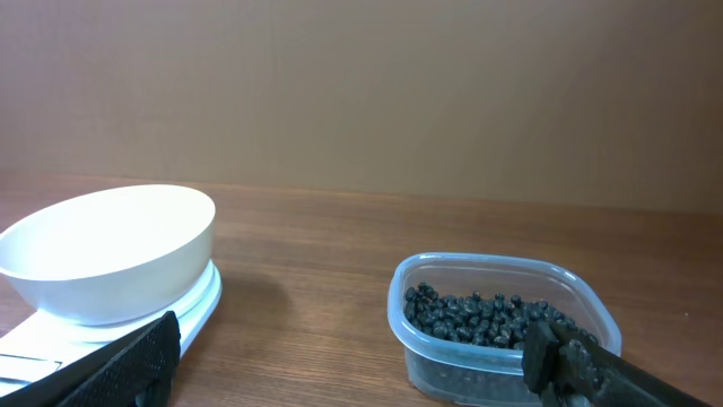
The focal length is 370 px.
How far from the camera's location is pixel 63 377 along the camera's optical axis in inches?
2.46

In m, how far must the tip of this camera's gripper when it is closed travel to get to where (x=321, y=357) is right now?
0.248

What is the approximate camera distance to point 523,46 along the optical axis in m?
0.507

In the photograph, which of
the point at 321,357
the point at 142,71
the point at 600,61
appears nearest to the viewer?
the point at 321,357

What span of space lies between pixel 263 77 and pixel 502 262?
450 millimetres

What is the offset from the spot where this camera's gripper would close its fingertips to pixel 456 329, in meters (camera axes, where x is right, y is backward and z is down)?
(0.075, -0.180, 0.061)

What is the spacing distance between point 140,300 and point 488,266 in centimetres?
29.2

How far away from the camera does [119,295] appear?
0.271 meters

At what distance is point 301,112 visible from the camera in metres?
0.594

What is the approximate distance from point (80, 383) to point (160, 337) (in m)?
0.024

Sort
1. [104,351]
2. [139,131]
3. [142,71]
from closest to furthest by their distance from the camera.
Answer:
[104,351], [142,71], [139,131]

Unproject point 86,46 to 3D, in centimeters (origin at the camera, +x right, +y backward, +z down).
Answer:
(-44.6, -59.5, -25.6)

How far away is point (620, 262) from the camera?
451mm

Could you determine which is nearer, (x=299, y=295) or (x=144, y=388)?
(x=144, y=388)

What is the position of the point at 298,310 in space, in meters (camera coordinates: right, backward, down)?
(-0.060, -0.372, 0.109)

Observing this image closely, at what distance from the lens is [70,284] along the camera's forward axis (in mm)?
250

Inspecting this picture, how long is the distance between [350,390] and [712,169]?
623 millimetres

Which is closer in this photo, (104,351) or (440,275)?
(104,351)

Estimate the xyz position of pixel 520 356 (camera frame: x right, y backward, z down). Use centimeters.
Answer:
(10.3, -23.0, 9.7)

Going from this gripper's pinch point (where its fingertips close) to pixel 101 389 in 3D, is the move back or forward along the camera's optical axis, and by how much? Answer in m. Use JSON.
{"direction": "back", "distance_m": 0.028}

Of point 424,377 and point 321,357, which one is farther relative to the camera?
point 321,357

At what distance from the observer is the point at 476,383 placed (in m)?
0.258

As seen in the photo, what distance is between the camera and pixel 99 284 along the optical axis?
0.843ft

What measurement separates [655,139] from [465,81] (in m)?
0.293

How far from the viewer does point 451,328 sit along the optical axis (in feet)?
0.897

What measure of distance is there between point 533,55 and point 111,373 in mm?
582

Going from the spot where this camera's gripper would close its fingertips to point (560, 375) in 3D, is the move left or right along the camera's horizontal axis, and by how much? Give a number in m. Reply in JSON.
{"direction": "right", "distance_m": 0.047}
